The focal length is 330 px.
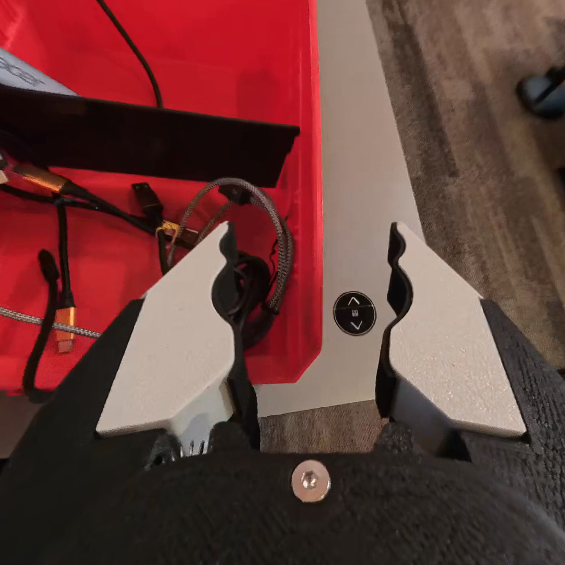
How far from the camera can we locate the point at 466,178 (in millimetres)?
1167

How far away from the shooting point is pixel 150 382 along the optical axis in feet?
0.24

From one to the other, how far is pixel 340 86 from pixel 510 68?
1.67m

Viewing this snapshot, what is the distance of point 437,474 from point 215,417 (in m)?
0.04

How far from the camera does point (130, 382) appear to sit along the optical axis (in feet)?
0.25

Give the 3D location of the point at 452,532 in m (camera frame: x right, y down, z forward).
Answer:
(0.024, 0.034, 0.046)

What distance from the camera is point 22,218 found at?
0.25 metres

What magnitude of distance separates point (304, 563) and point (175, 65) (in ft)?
1.18

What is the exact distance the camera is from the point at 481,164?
3.912 ft

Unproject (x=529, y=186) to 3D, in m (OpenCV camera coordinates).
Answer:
(0.992, -0.385, 1.189)

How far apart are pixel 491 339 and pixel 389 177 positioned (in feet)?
0.82

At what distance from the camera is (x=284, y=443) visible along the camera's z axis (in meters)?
0.90

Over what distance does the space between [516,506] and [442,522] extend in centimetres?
1.2

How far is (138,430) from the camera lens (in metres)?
0.07

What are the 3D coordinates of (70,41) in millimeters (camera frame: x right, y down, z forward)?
(-179, -209, 283)

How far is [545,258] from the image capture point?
1111mm

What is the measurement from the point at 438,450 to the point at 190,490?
4.7 cm

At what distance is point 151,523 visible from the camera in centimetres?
5.1
